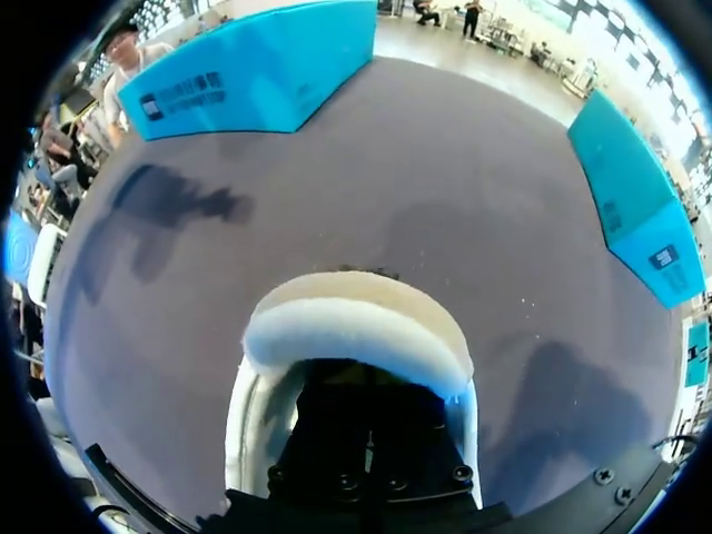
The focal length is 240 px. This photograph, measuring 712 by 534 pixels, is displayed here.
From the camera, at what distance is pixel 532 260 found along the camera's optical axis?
0.173 metres

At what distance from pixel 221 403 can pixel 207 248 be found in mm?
122

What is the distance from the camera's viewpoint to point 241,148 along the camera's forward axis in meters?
0.200

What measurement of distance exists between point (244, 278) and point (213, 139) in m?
0.211

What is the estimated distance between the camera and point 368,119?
0.222m

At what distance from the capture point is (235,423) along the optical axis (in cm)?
5.2

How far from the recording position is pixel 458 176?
0.650 ft

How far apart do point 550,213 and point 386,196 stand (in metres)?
0.184

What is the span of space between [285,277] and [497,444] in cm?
20.1

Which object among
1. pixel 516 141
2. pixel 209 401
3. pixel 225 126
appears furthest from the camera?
pixel 516 141

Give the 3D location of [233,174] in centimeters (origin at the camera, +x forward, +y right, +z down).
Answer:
(18.7, -13.7, -9.8)

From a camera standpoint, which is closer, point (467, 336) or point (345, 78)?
point (467, 336)

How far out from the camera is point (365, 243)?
0.550 ft

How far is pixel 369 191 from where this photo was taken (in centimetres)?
18.4

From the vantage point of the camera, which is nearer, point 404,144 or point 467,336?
point 467,336

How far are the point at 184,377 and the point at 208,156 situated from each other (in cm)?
23.3

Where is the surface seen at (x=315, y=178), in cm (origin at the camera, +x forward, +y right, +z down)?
(18.7, -4.9, -8.2)

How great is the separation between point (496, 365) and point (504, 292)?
5.7cm

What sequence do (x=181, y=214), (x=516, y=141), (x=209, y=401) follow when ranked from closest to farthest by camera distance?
1. (x=209, y=401)
2. (x=181, y=214)
3. (x=516, y=141)

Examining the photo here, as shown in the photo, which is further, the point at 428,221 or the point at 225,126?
the point at 225,126

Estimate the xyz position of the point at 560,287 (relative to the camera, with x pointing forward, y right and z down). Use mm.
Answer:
(166, 175, 13)

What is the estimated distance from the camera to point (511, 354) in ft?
0.476

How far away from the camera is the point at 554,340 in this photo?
14.9cm
